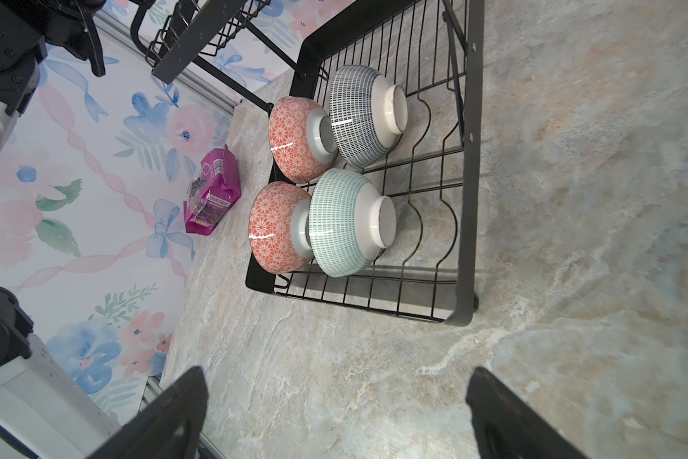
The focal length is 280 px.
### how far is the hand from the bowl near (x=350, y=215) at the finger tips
Looks like 18.1 centimeters.

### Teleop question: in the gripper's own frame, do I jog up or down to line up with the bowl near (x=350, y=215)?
Move down.

